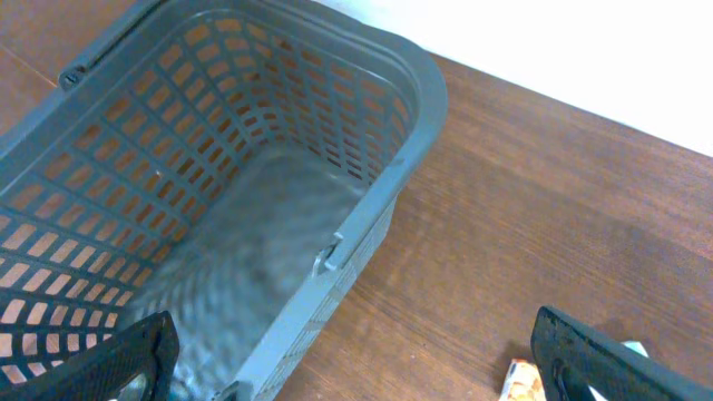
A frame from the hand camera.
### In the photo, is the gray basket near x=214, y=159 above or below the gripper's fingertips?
above

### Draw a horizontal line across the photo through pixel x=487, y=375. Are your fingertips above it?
yes

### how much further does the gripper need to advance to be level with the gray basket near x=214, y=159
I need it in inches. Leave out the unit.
15.4

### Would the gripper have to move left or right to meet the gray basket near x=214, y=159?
left

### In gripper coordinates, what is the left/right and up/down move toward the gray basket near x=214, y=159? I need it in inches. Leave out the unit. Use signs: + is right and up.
-7.6, -3.6

